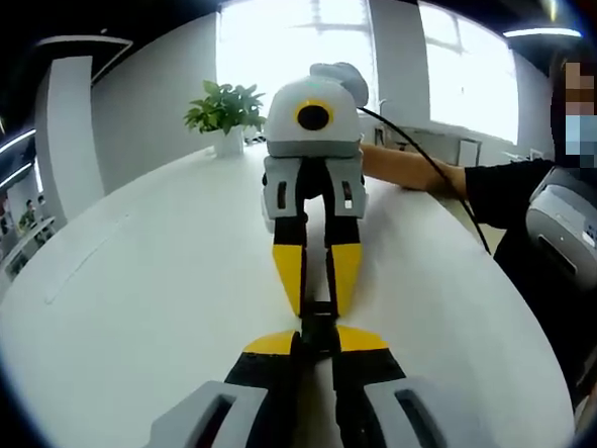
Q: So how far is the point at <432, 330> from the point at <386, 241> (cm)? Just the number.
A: 10.9
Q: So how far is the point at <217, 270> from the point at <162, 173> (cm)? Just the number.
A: 93.2
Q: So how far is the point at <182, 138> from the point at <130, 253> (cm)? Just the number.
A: 264.7
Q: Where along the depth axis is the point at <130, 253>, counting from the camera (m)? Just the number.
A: 0.230
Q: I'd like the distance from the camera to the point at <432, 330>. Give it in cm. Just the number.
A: 10.5
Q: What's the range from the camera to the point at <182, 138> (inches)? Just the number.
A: 89.5
